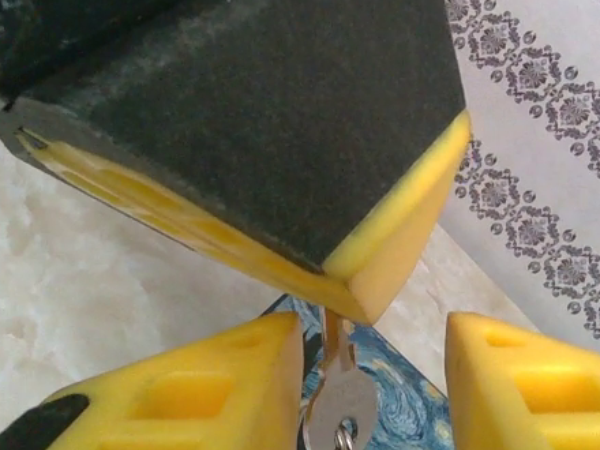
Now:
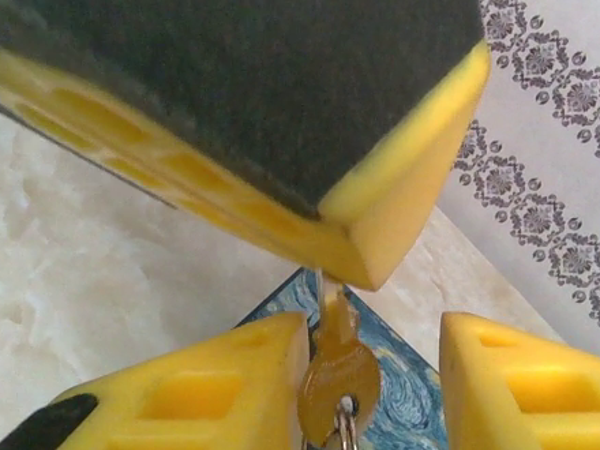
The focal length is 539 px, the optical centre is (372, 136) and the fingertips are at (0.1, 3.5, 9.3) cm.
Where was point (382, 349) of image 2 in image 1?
[378, 362]
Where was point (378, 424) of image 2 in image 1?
[374, 437]
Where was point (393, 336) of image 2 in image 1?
[389, 348]
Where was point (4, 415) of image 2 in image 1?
[3, 424]
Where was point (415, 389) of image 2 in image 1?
[410, 401]
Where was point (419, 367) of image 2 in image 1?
[414, 379]
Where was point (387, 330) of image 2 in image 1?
[383, 343]
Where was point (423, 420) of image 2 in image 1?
[418, 431]
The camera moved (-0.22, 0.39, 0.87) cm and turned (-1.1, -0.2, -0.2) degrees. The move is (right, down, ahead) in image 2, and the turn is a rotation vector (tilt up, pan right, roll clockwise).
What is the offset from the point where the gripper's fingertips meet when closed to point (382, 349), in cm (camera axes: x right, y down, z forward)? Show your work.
Match in image 1: (378, 362)
Lens distortion: small
Without the rotation = (378, 362) rotated by (1.1, 0.2, 0.2) degrees = (379, 350)
Parallax in x = 379 − 382 = -3 px, too small to triangulate
Estimated depth ≈ 32.1 cm
Right of the camera = (x − centre x) × depth ÷ focal length = (382 − 372) × 32.1 ÷ 539 = 0.6 cm
Down from the camera = (y − centre y) × depth ÷ focal length = (349 − 136) × 32.1 ÷ 539 = 12.7 cm
From the fingertips = (right, down, depth) − fingertips = (0.6, 12.7, 32.1) − (0.1, 3.5, 9.3) = (0.5, 9.2, 22.8) cm
Is that point where the fingertips would close? no
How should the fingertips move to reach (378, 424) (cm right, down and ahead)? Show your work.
Match in image 1: (374, 437)
Lens distortion: small
Without the rotation = (374, 437) rotated by (1.1, 0.2, 0.2) degrees = (375, 424)
Parallax in x = 375 − 378 = -3 px, too small to triangulate
Estimated depth ≈ 28.0 cm
Right of the camera = (x − centre x) × depth ÷ focal length = (378 − 372) × 28.0 ÷ 539 = 0.3 cm
Down from the camera = (y − centre y) × depth ÷ focal length = (424 − 136) × 28.0 ÷ 539 = 15.0 cm
From the fingertips = (right, down, depth) − fingertips = (0.3, 15.0, 28.0) − (0.1, 3.5, 9.3) = (0.2, 11.5, 18.7) cm
Is that point where the fingertips would close? no
